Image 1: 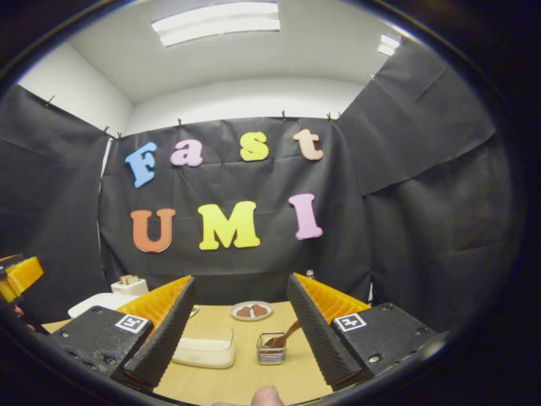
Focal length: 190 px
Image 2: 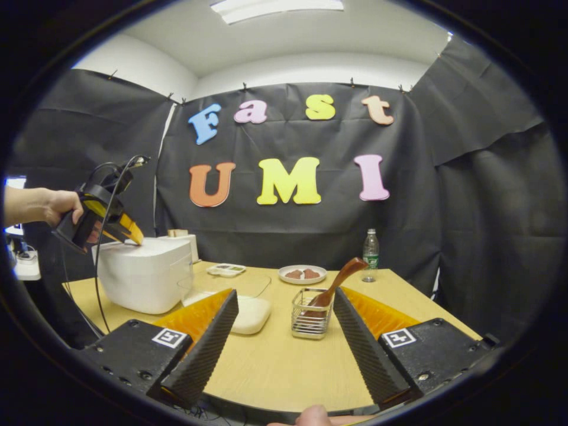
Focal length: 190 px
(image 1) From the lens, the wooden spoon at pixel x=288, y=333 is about 37 centimetres away.
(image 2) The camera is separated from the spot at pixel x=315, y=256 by 96 centimetres.
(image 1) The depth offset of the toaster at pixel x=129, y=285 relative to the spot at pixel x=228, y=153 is -53 centimetres.
